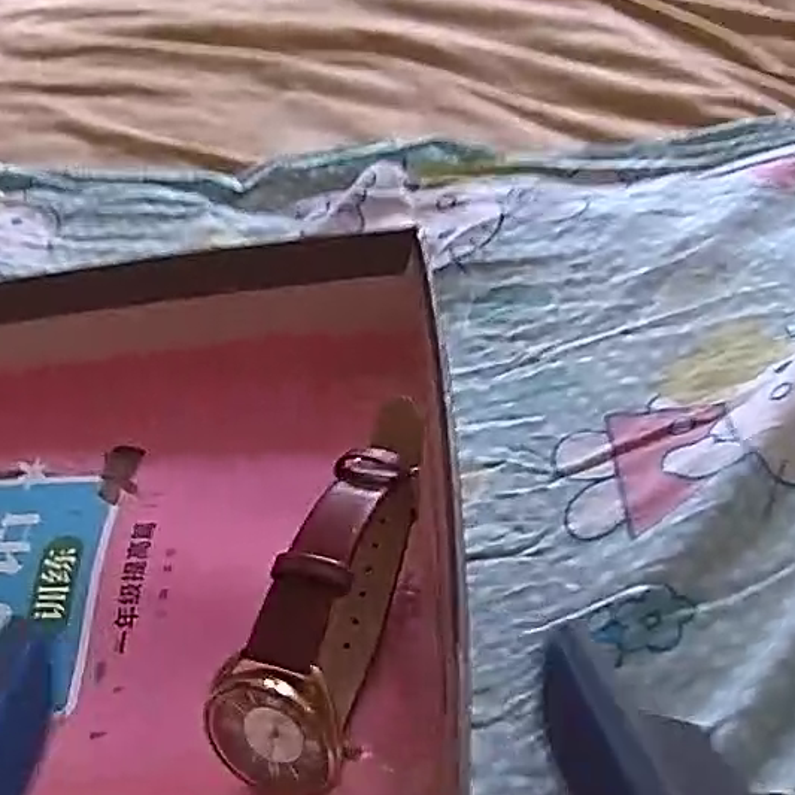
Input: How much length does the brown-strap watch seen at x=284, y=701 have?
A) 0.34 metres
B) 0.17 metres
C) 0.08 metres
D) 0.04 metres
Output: C
